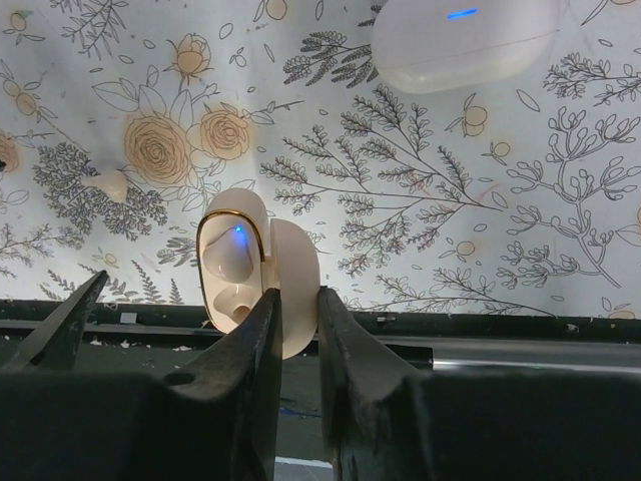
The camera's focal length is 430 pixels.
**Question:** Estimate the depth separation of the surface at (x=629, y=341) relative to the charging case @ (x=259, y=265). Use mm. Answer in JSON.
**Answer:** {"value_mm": 111}

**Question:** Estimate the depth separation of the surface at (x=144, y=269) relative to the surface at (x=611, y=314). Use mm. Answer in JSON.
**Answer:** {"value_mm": 42}

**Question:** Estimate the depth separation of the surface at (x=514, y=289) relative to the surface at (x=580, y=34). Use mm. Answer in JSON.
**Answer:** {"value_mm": 66}

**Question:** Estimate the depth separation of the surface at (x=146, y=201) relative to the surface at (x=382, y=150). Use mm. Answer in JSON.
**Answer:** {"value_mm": 39}

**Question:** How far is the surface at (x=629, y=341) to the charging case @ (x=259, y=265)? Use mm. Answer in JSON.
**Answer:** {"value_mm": 233}

